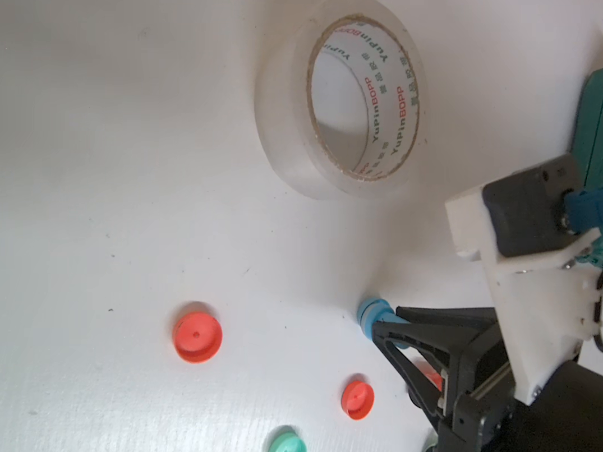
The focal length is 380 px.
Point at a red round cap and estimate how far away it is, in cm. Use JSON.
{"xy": [198, 331], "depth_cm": 21.3}
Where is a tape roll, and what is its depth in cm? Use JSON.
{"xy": [340, 86], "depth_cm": 24.8}
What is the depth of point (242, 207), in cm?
22.1
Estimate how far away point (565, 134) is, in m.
0.409
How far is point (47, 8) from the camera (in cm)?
16.4
